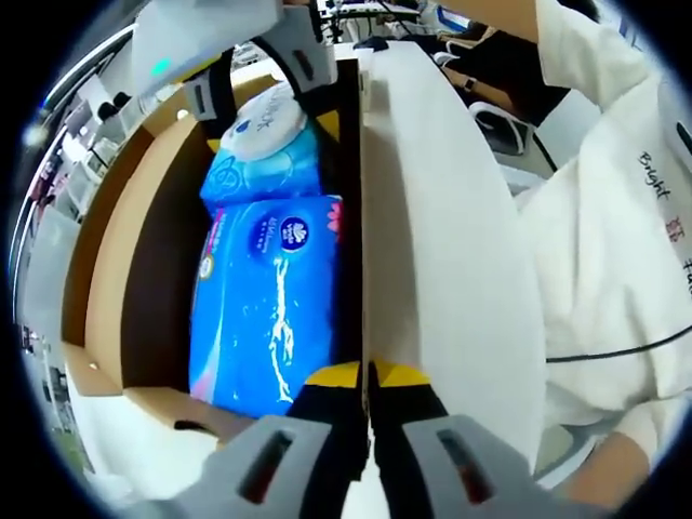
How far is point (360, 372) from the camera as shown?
9.2 cm

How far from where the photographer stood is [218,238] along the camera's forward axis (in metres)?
0.128

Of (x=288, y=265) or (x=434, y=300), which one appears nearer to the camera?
(x=288, y=265)

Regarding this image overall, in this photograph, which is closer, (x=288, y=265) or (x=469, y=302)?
(x=288, y=265)

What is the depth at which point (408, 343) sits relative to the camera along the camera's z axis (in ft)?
0.521

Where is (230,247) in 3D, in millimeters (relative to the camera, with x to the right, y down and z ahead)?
(-78, -10, 123)

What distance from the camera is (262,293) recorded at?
0.369 feet

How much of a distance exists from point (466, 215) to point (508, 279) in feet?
0.236

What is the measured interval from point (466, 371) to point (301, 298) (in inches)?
5.25

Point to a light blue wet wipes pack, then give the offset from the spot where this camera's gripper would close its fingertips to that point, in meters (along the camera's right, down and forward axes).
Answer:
[264,141], offset (-0.056, -0.126, -0.006)

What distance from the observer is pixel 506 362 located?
0.475 ft

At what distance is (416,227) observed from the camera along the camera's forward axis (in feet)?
0.637

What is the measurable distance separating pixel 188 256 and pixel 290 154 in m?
0.120

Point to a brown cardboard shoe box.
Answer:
(151, 270)

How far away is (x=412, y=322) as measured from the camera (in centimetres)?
16.5

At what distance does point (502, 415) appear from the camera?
0.127 m

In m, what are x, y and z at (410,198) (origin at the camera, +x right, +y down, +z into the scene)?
(0.049, -0.061, 0.206)

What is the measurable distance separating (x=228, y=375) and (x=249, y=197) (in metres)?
0.110

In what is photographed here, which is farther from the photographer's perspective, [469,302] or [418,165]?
[418,165]

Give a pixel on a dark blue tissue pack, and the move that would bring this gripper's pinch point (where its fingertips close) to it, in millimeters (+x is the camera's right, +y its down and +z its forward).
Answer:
[270,304], offset (-43, -29, -14)
